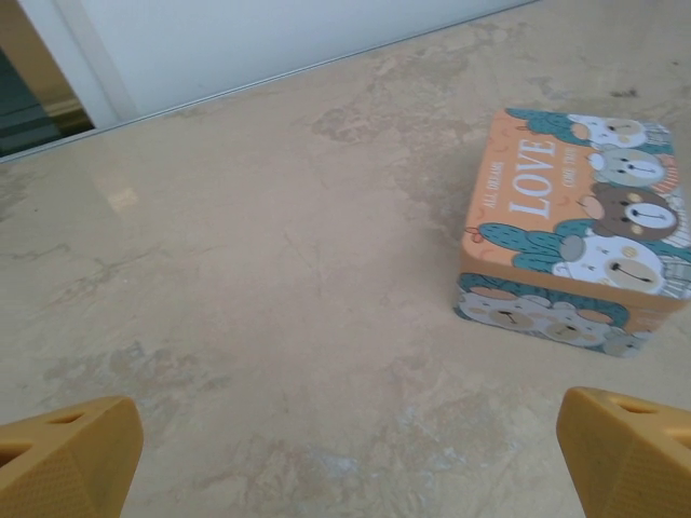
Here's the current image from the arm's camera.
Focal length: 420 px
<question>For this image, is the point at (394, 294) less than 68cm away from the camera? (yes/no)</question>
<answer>yes</answer>
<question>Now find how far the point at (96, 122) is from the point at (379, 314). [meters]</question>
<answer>about 0.552m</answer>
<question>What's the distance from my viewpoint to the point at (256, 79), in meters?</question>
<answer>about 0.671m</answer>
